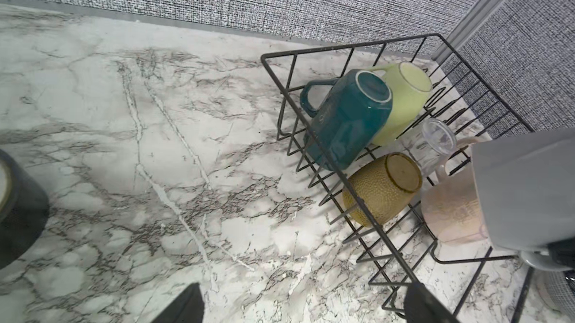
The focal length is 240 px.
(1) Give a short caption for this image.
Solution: Cups in a black wire rack
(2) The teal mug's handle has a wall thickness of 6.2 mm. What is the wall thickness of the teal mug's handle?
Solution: 6.2 mm
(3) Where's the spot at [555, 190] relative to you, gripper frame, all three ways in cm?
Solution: 15.9 centimeters to the right, 0.3 centimeters up and 6.4 centimeters forward in the hand's frame.
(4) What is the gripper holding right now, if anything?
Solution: Nothing
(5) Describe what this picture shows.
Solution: A black wire rack holding several cups and mugs stands on a marble-patterned surface, with a dark rounded object at the left edge and dark gripper fingertips at the bottom.
